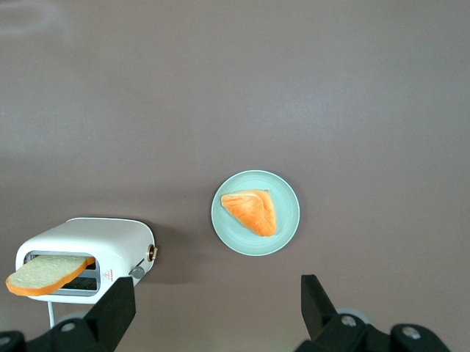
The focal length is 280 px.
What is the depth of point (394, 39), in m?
0.60
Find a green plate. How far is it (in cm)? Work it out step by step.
Location: (239, 238)
Opposite edges: (211, 213), (299, 213)
Span in pixels = 299 - 211 = 88 px
Actual span ~ 19.9 cm
Distance = focal length * actual span / span in pixels = 280 * 19.9 / 88 = 63.3 cm
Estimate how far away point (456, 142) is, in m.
0.62
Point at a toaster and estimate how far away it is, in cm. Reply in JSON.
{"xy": [120, 243], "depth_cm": 54.8}
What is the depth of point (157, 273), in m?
0.70
